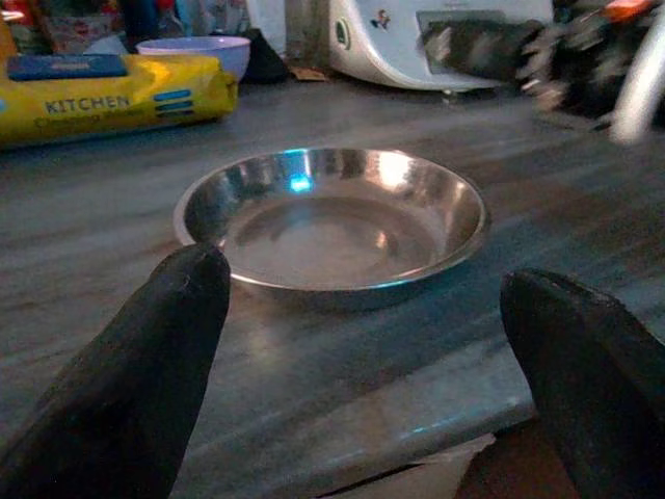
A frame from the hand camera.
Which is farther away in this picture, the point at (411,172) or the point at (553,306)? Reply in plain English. The point at (411,172) sits farther back.
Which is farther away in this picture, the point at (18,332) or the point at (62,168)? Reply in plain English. The point at (62,168) sits farther back.
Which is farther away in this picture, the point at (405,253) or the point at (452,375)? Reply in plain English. The point at (405,253) sits farther back.
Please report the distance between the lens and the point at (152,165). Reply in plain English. The depth is 12.9 inches.
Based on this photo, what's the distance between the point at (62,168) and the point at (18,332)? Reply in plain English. Roughly 7.5 inches in a straight line.
